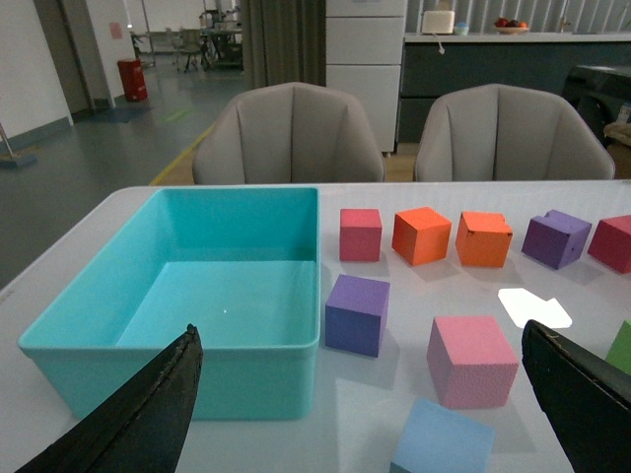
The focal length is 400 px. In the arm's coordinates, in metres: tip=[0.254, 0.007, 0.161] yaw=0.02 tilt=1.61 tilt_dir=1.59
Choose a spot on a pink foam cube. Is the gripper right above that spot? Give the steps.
Pink foam cube: at (471, 360)
Where the gripper would land: below the image
Gap right in the image ≈ 0.132 m
Gap up in the image ≈ 0.170 m
Image right, in the arm's axes = (cos(yaw), sin(yaw)) = (cos(0.02), sin(0.02)) = (1.000, 0.020)
Image up, in the arm's axes = (-sin(yaw), cos(yaw)) = (-0.020, 1.000)
Move = gap right × image right + gap up × image up = 0.132 × (1.000, 0.020) + 0.170 × (-0.020, 1.000) = (0.129, 0.173) m
Target = tip + move = (0.254, 0.007) + (0.129, 0.173) = (0.383, 0.180) m
Distance to move = √(0.129² + 0.173²) = 0.216 m
Lined up (within 0.02 m)? 0.216 ≥ 0.02, so no
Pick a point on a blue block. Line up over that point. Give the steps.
Blue block: at (441, 440)
Where the gripper would land: below the image
Gap right in the image ≈ 0.087 m
Gap up in the image ≈ 0.099 m
Image right, in the arm's axes = (cos(yaw), sin(yaw)) = (cos(0.02), sin(0.02)) = (1.000, 0.020)
Image up, in the arm's axes = (-sin(yaw), cos(yaw)) = (-0.020, 1.000)
Move = gap right × image right + gap up × image up = 0.087 × (1.000, 0.020) + 0.099 × (-0.020, 1.000) = (0.085, 0.101) m
Target = tip + move = (0.254, 0.007) + (0.085, 0.101) = (0.339, 0.108) m
Distance to move = √(0.085² + 0.101²) = 0.132 m
Lined up before moving (within 0.02 m)? 0.132 ≥ 0.02, so no
